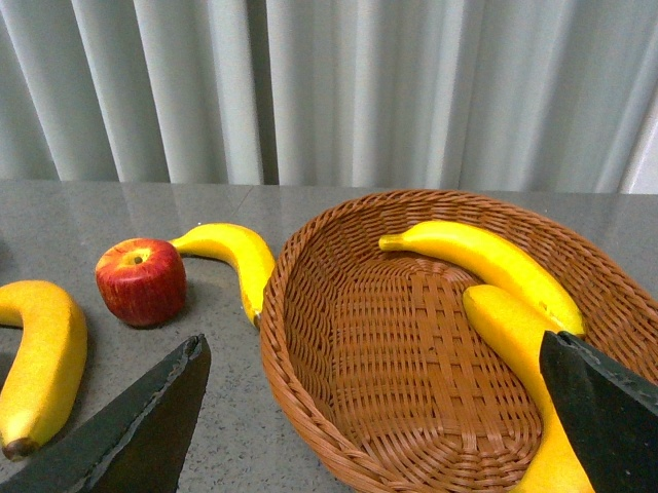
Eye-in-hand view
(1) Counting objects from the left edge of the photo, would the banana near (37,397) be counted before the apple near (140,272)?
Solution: yes
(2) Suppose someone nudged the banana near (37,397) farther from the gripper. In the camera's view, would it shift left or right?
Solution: left
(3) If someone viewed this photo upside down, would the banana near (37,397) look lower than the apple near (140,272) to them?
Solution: no
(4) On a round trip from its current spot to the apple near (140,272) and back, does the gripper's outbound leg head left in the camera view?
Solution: yes
